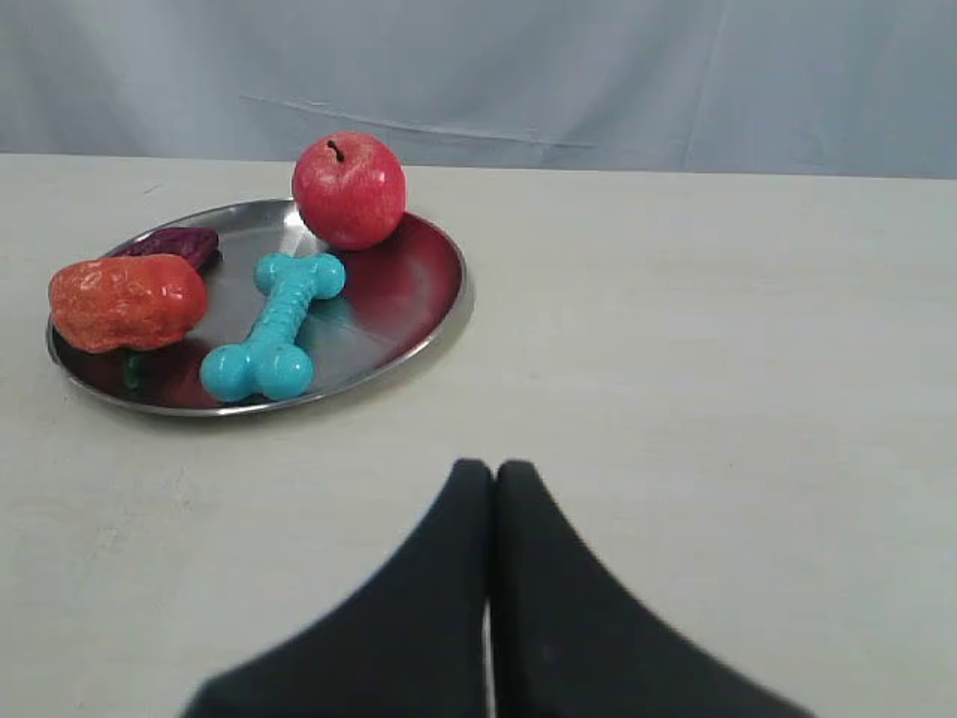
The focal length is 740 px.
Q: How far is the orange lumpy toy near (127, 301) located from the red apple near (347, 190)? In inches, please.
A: 6.6 in
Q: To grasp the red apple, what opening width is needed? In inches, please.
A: 3.2 in
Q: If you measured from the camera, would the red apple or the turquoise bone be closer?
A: the turquoise bone
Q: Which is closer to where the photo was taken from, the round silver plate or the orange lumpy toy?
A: the orange lumpy toy
